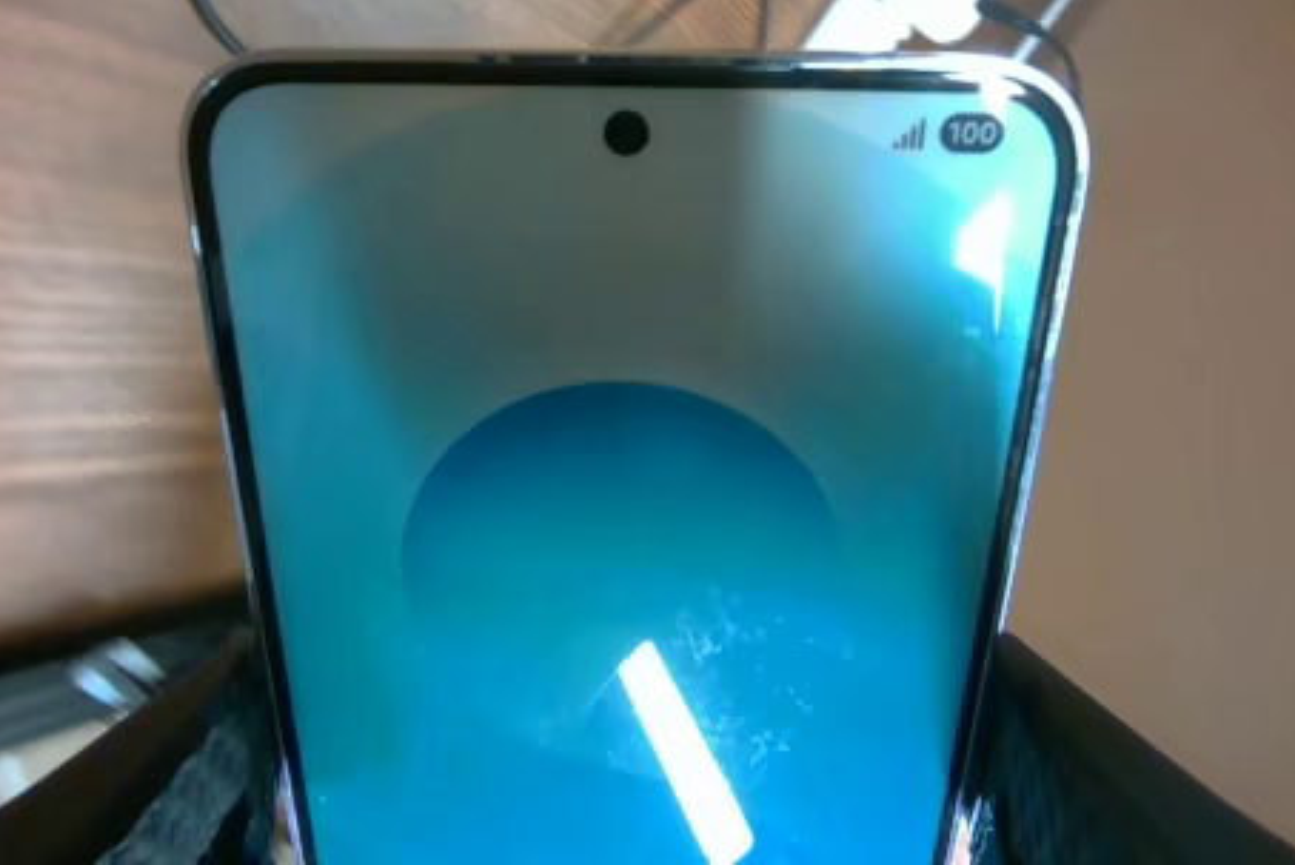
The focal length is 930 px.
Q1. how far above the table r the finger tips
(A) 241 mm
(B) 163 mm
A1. A

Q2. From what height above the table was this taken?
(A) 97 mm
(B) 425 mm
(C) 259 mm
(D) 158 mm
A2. C

